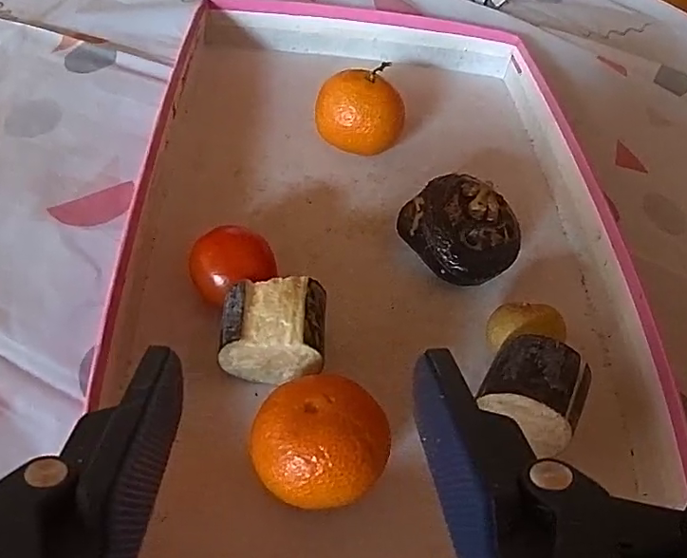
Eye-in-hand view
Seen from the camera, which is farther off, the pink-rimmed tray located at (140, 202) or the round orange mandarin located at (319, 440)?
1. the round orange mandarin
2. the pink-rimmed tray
2

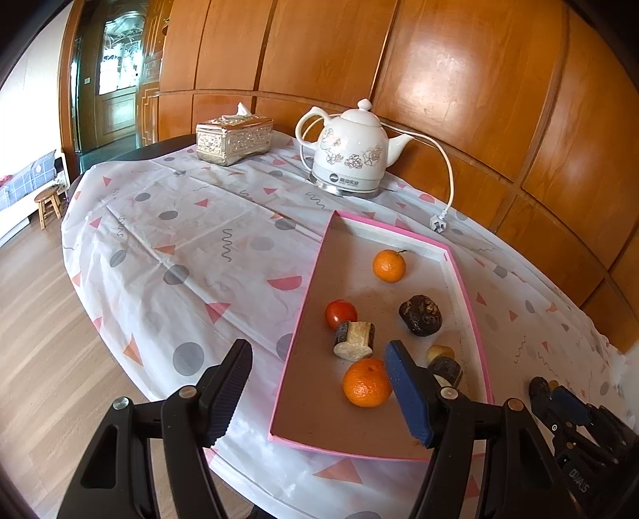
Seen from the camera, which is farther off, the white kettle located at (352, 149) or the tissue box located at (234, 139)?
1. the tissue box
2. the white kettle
1

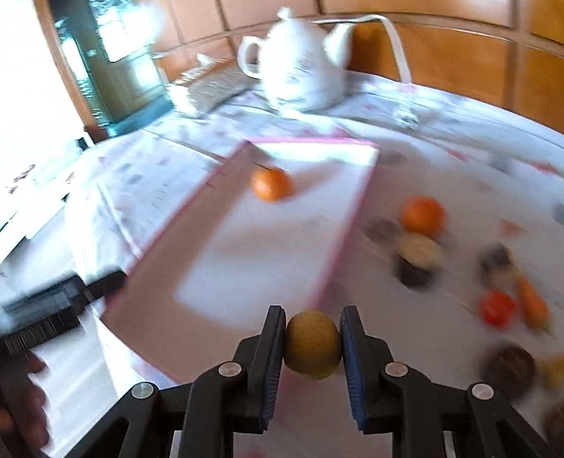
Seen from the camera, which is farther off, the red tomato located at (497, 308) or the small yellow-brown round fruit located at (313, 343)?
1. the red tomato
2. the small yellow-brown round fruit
1

